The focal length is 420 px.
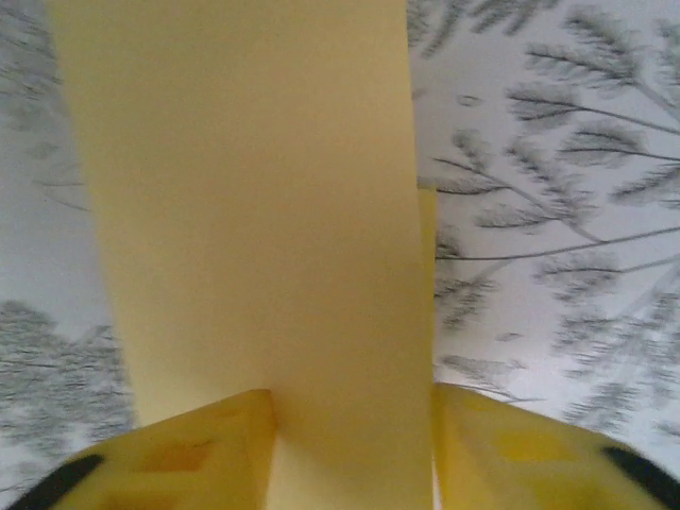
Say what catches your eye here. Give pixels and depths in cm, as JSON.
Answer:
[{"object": "yellow paper", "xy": [255, 213], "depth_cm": 10.6}, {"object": "tablecloth", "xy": [553, 159], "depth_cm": 9.7}]

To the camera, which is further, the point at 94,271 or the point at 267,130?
the point at 94,271

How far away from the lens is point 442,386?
8.8 cm

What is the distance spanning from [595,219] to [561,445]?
0.190 feet

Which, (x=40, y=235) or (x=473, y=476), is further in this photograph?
(x=40, y=235)

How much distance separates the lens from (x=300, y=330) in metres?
0.106

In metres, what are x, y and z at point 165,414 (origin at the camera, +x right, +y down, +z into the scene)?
(-0.055, 0.049, 0.127)

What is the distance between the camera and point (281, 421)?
0.107 metres

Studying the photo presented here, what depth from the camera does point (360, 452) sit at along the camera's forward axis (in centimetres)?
10.4

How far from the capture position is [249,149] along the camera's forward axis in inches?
4.08

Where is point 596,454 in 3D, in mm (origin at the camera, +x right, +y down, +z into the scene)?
(38, 30, 61)

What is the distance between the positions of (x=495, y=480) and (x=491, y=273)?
0.058 m

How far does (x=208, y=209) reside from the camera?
10.9cm

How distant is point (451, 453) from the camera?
0.074 meters

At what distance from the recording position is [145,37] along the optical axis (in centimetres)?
10.4

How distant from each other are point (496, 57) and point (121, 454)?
109mm

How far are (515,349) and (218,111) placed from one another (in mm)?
98

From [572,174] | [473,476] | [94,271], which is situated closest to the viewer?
[473,476]
